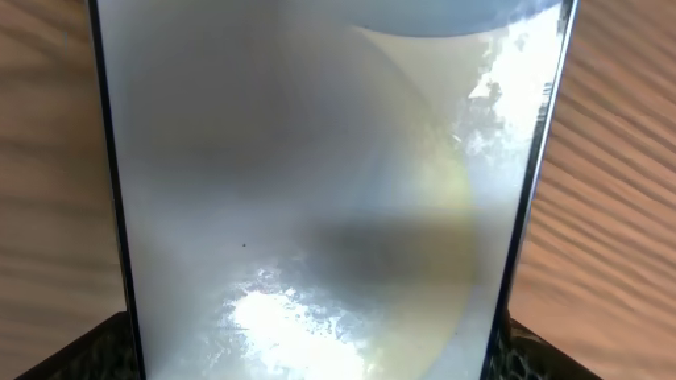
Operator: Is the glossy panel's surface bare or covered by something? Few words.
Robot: bare, with reflections on it
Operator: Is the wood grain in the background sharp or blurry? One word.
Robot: Blurry
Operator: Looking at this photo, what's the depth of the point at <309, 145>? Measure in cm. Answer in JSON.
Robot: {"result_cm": 6.8}
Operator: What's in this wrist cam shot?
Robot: A close-up of a shiny, pale grey rectangular panel with dark edges and bright reflections, in front of a brown wood-grain surface, with dark textured gripper parts at the lower left and right.
